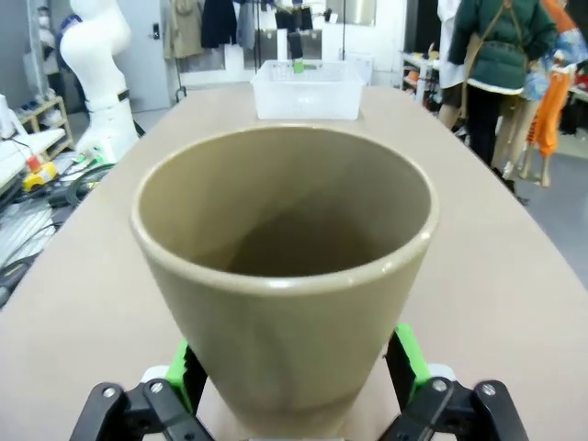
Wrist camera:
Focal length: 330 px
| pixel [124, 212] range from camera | 36.7 cm |
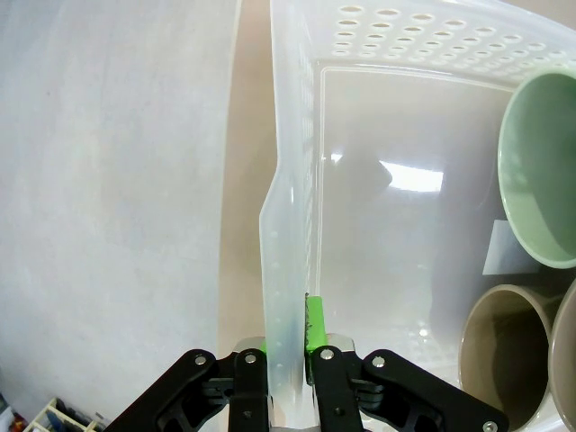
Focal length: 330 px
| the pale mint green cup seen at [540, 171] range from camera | 15.0 cm |
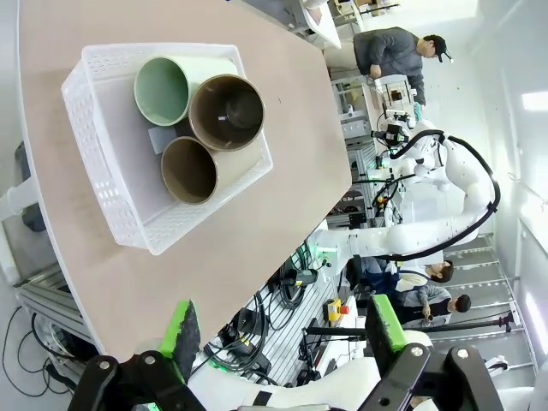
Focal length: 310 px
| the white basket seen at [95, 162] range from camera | 27.4 cm |
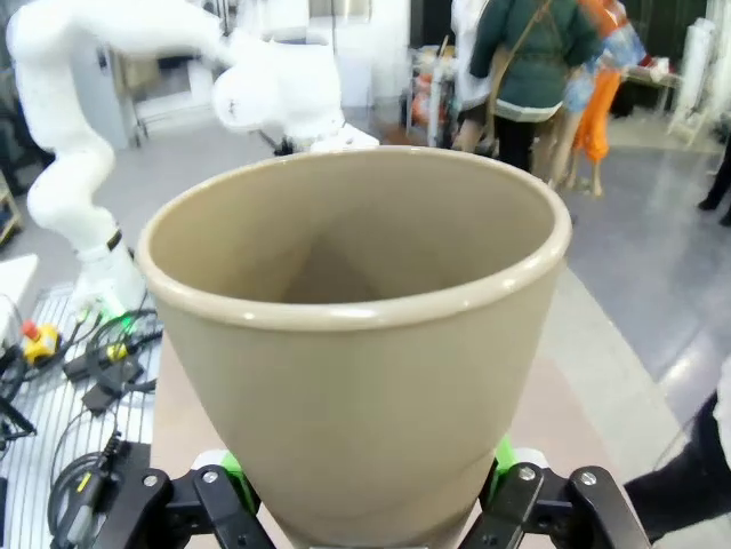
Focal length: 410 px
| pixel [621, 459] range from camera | 126.9 cm |
